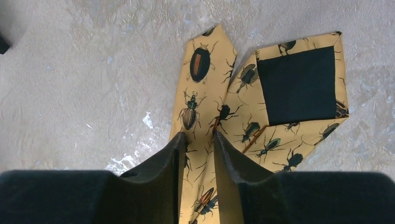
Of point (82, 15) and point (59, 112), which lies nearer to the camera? point (82, 15)
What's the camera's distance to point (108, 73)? 147 mm
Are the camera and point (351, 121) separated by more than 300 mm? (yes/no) no
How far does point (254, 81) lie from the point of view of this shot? 135 mm
